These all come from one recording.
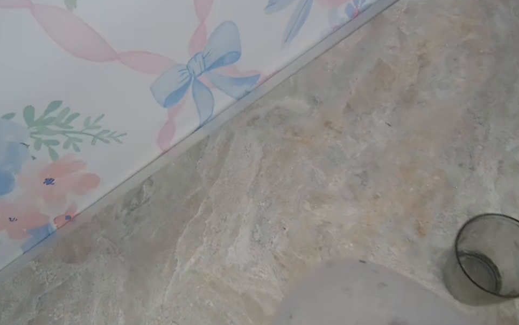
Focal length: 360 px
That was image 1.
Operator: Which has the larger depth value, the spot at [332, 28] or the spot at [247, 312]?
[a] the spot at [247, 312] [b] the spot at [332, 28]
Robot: [b] the spot at [332, 28]
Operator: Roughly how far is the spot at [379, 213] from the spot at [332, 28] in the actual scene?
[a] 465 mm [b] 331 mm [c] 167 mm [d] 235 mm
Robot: [b] 331 mm
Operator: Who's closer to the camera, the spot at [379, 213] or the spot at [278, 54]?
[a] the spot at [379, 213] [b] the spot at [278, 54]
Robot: [a] the spot at [379, 213]
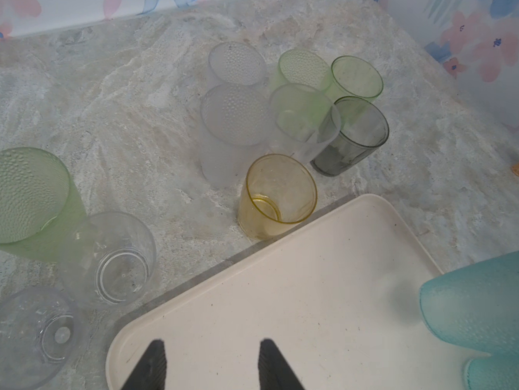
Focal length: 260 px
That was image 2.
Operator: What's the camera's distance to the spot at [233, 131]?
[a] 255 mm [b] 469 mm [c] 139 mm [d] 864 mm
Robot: [a] 255 mm
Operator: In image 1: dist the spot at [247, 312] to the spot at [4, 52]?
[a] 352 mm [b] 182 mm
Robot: [a] 352 mm
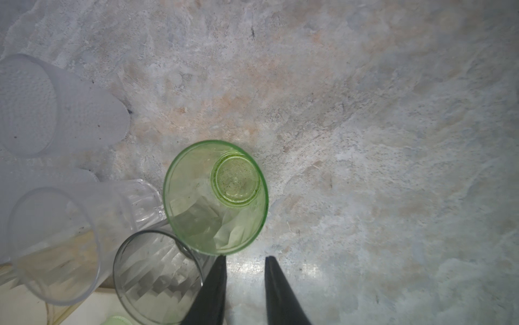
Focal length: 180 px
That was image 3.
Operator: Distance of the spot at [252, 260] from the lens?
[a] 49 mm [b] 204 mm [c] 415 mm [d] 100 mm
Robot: [b] 204 mm
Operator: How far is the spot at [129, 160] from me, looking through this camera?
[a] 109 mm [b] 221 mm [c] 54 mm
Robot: [b] 221 mm
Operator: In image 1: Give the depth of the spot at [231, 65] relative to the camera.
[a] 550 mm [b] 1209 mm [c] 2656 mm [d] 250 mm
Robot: [a] 550 mm
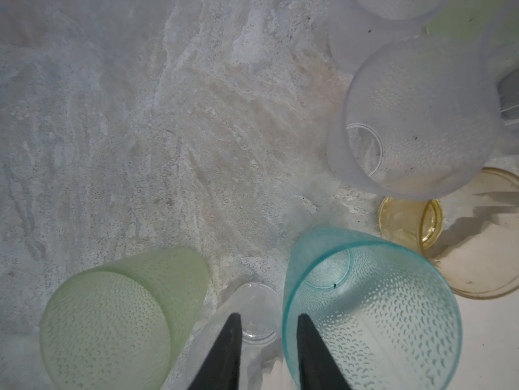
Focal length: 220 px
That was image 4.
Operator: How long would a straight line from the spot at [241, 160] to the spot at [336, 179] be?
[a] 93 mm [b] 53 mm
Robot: [a] 93 mm
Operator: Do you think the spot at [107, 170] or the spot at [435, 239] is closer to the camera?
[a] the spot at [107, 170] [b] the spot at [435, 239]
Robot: [b] the spot at [435, 239]
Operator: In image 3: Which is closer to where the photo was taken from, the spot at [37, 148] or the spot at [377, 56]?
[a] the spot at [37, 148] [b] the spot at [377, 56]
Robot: [a] the spot at [37, 148]
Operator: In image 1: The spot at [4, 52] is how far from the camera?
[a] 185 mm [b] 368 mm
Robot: [b] 368 mm
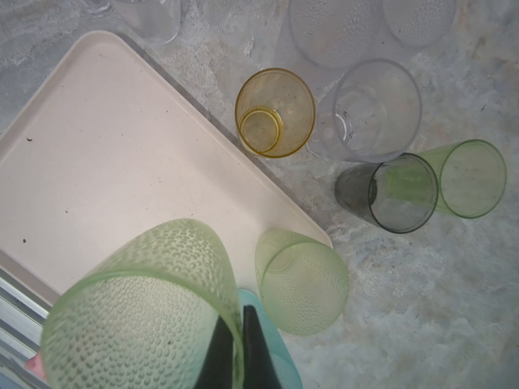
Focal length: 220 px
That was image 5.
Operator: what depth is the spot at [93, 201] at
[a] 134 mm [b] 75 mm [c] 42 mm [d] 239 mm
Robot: [d] 239 mm
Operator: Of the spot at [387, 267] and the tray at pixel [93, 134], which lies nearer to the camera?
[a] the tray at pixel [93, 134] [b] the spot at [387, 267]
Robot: [a] the tray at pixel [93, 134]
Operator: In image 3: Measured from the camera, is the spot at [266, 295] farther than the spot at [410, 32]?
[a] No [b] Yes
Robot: [a] No
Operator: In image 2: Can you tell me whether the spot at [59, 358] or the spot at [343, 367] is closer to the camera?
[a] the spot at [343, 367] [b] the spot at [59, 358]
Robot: [b] the spot at [59, 358]
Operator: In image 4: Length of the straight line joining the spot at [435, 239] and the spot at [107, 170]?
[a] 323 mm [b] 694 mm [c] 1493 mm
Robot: [a] 323 mm
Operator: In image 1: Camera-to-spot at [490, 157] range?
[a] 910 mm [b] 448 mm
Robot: [b] 448 mm
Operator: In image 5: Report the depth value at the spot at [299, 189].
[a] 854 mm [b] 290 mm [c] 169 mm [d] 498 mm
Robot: [b] 290 mm
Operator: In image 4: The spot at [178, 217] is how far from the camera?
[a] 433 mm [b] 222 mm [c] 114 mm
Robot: [b] 222 mm
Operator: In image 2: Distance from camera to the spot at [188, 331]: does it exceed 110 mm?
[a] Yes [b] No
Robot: [a] Yes
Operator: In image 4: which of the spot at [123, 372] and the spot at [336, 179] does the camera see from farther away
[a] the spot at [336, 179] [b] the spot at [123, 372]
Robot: [a] the spot at [336, 179]
